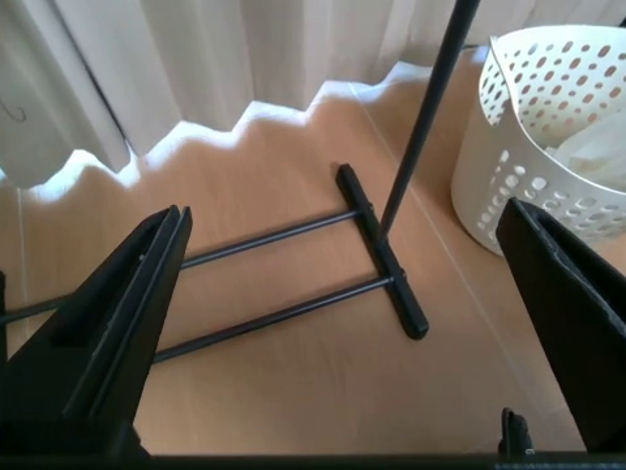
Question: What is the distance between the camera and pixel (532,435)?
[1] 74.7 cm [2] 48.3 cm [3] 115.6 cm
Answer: 1

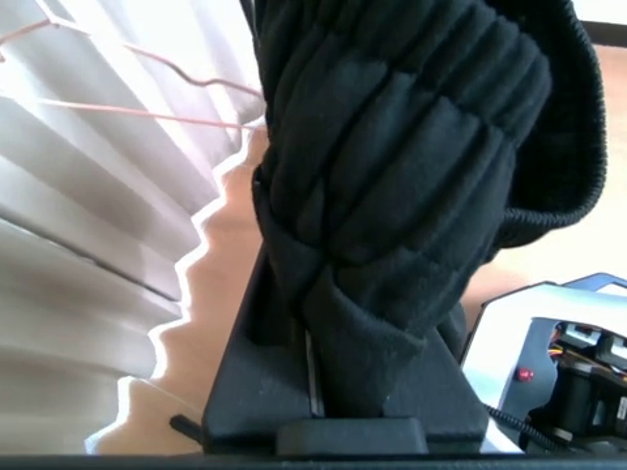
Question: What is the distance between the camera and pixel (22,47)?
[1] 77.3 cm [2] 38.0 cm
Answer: 1

